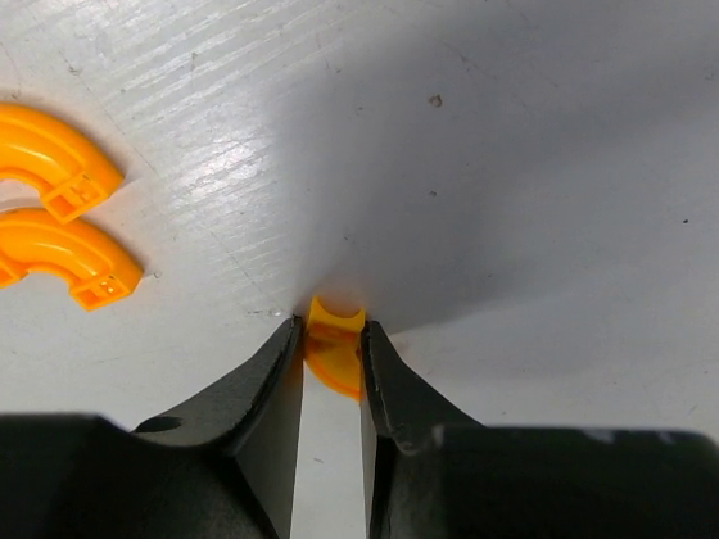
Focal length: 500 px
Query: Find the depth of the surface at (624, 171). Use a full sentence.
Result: Measured from the camera, the surface at (624, 171) is 117 millimeters away.
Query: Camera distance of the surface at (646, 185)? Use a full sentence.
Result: Relative to the camera, the surface at (646, 185) sits at a depth of 119 millimeters.
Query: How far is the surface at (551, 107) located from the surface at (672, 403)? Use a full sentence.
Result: The distance separating the surface at (551, 107) and the surface at (672, 403) is roughly 117 millimeters.
